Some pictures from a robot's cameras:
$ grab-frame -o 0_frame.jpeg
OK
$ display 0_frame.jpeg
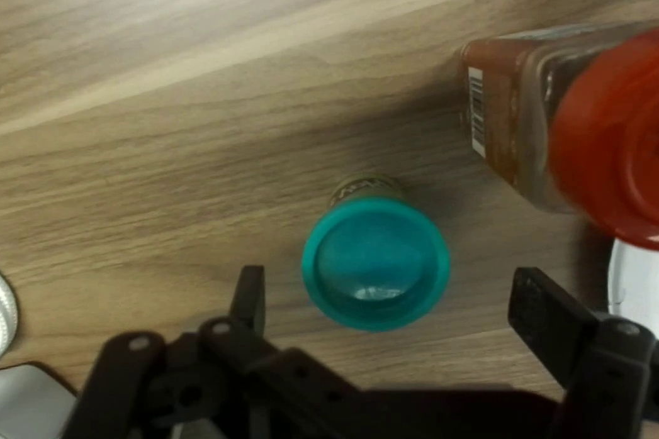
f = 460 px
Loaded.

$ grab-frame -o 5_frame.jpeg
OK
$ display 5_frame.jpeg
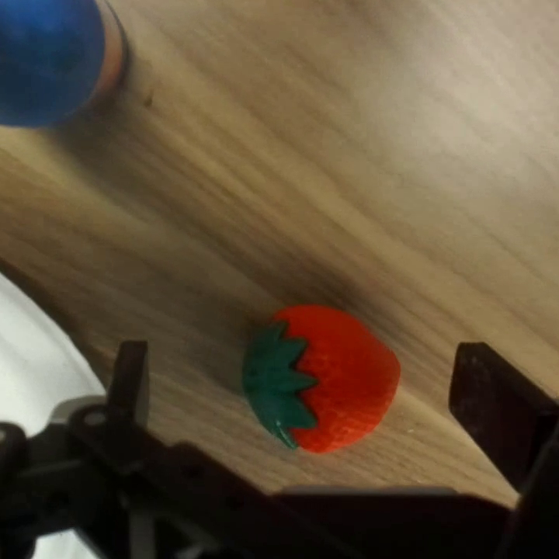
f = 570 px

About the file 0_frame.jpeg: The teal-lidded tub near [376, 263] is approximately 5.0 cm in width.
